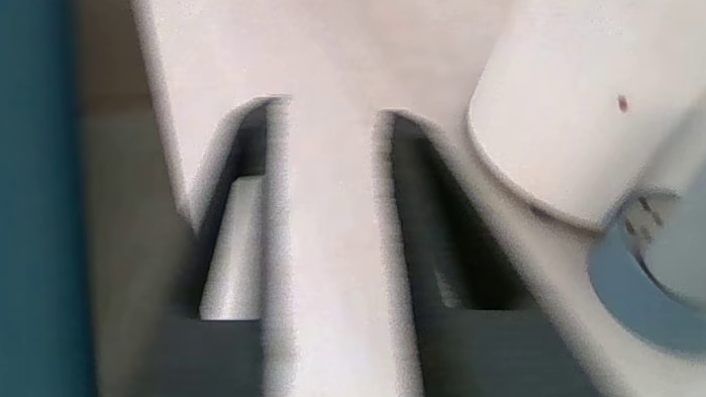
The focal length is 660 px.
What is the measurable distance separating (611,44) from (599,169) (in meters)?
0.099

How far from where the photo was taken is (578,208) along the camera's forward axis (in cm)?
55.6

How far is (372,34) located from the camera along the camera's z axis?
74.8 centimetres

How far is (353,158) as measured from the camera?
59.4 centimetres

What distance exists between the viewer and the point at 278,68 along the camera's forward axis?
0.677 meters

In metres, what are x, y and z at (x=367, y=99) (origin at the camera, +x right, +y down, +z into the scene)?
(0.011, -0.099, 0.664)

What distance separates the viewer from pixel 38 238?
0.757 metres

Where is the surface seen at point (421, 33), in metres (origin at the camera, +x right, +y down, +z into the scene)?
(0.075, -0.187, 0.756)

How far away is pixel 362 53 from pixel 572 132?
0.279 m

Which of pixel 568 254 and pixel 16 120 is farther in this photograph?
pixel 16 120

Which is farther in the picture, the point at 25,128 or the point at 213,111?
the point at 25,128

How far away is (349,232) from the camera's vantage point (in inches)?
20.67

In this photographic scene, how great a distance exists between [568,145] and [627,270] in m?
0.100

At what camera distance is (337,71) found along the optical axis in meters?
0.692

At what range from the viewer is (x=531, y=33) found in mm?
519

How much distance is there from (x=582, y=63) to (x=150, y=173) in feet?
3.919

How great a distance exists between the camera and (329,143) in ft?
1.975

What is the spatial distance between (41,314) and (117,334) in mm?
536

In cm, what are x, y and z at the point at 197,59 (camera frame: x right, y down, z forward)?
(-16.2, -14.4, 66.1)

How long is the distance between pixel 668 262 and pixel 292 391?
0.279 meters
